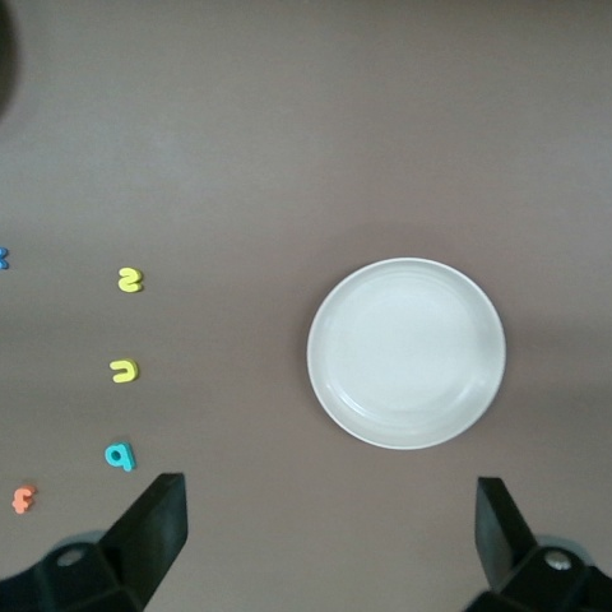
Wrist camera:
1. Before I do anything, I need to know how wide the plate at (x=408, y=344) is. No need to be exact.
Approx. 20 cm
